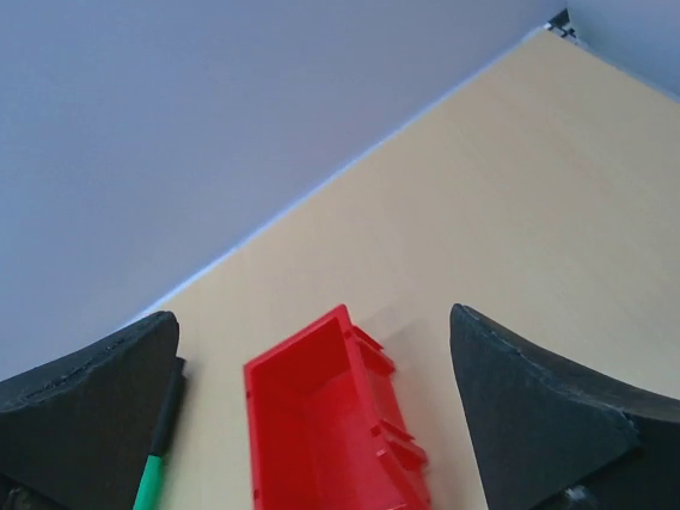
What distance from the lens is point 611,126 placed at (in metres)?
0.453

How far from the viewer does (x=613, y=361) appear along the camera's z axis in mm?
339

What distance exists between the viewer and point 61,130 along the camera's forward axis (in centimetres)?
55.4

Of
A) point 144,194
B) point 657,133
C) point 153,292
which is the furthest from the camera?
point 153,292

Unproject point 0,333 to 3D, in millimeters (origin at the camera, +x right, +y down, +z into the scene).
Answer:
(-545, 127, 736)

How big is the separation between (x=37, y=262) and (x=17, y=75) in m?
0.275

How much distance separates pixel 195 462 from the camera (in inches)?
20.37

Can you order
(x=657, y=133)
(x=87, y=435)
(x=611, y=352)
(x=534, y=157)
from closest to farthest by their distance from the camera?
(x=87, y=435) < (x=611, y=352) < (x=657, y=133) < (x=534, y=157)

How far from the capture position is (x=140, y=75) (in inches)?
21.04

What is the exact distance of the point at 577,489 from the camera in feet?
0.242

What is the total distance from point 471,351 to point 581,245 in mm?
323

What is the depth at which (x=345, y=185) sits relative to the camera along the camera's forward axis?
0.644 m

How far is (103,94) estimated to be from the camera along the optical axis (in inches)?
21.21

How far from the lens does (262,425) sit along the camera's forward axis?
0.395 meters

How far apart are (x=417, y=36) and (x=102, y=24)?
0.359 m

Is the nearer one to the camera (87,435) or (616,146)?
(87,435)

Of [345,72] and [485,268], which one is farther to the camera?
[345,72]

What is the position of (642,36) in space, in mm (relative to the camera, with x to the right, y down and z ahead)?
(308, -223, 485)

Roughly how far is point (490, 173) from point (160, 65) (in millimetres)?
388

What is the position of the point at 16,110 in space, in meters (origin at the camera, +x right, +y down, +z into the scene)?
(-0.371, -0.166, 0.528)

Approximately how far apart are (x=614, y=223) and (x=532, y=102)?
198 millimetres

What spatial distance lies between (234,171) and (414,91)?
262 millimetres

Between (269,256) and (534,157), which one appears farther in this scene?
(269,256)
